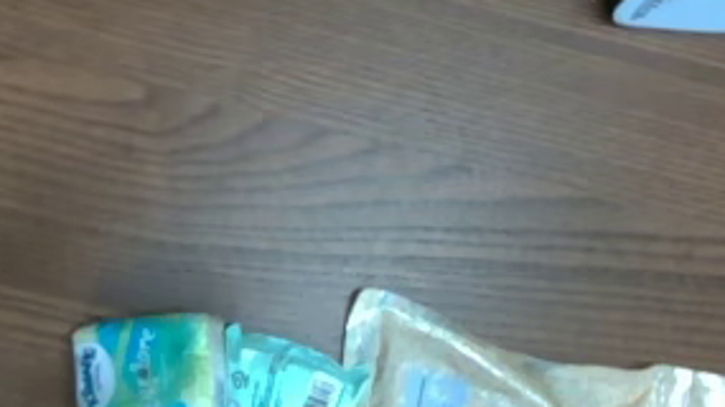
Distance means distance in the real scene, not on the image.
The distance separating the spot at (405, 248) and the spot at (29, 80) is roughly 22.5 cm.
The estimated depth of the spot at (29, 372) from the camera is 41.6 cm.
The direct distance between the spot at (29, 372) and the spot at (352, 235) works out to 18.9 cm.
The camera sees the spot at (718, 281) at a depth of 50.5 cm.
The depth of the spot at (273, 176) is 45.5 cm.
